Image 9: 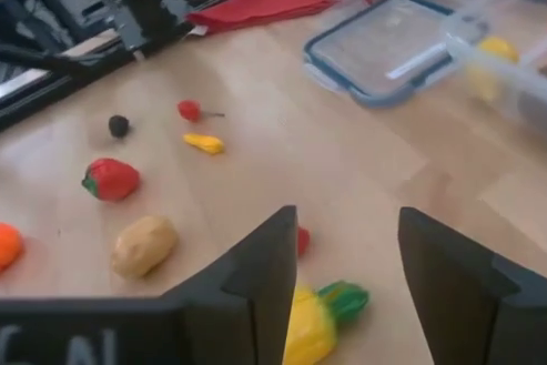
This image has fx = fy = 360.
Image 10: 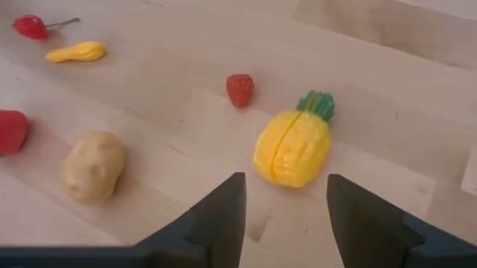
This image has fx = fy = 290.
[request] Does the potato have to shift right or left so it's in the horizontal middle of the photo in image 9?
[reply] right
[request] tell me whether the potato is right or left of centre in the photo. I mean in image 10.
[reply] left
